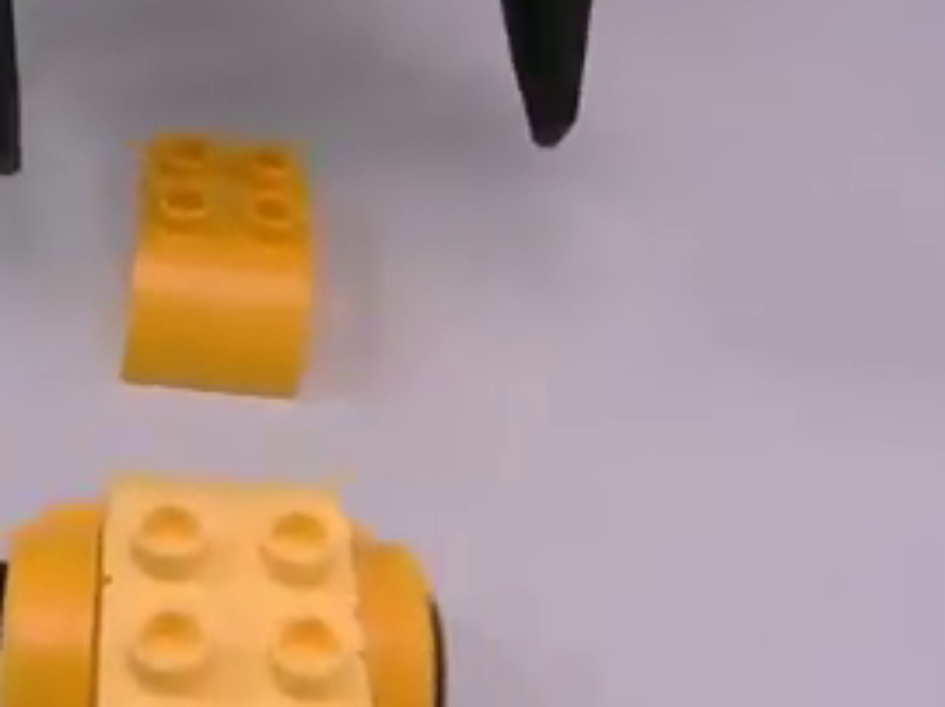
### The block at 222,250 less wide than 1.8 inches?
Yes.

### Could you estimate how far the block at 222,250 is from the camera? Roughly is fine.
Approx. 10 inches.

